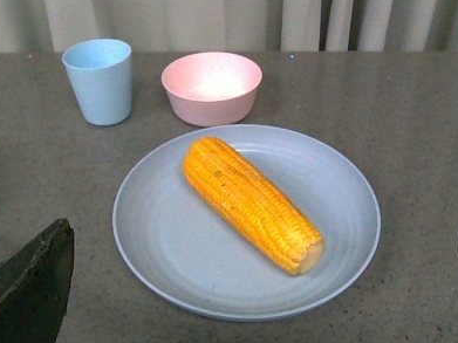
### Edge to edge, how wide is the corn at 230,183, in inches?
1.9

